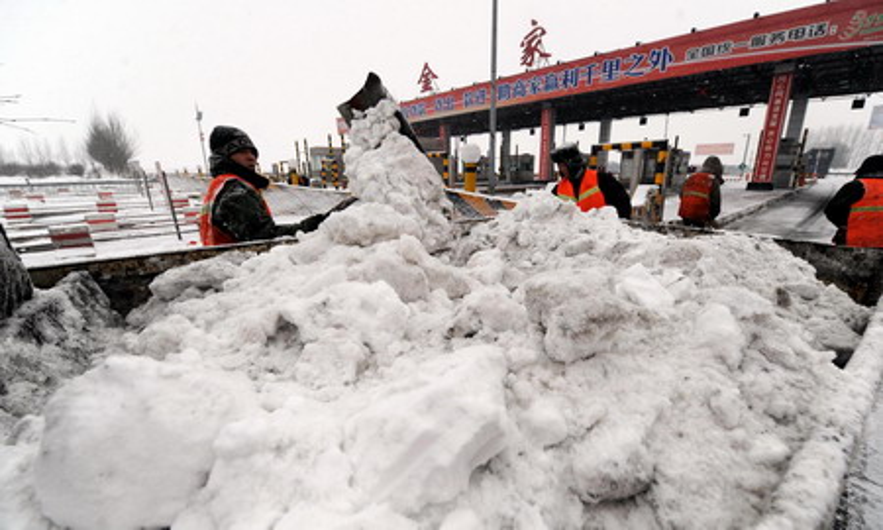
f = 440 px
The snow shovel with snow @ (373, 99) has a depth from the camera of 9 feet.
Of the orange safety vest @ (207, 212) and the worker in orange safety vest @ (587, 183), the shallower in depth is the orange safety vest.
